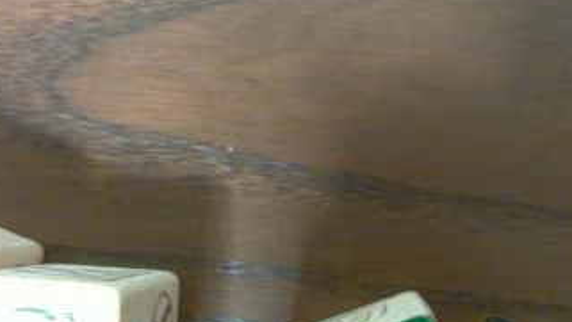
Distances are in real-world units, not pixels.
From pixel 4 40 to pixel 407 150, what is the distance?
0.091 meters

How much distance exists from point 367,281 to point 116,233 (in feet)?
0.175

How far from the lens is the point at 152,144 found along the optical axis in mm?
127

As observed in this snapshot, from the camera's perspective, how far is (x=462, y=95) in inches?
4.70

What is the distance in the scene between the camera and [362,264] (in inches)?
4.64

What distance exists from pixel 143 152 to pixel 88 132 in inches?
0.51

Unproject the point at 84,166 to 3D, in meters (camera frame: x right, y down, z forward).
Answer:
(-0.042, 0.001, 0.128)

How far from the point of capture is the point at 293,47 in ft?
0.412

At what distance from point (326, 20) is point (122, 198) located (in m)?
0.058

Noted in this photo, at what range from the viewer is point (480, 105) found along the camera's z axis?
119 mm

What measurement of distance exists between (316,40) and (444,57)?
2.8 centimetres

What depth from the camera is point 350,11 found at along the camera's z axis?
0.410 feet

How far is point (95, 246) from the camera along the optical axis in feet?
0.412

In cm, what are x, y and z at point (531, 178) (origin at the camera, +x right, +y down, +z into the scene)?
(5.1, 0.4, 11.5)

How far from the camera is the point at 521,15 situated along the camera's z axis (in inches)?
4.73

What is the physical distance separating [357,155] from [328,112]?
11mm

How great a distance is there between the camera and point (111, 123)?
128 mm

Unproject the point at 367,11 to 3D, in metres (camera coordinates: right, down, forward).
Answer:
(0.018, -0.032, 0.124)
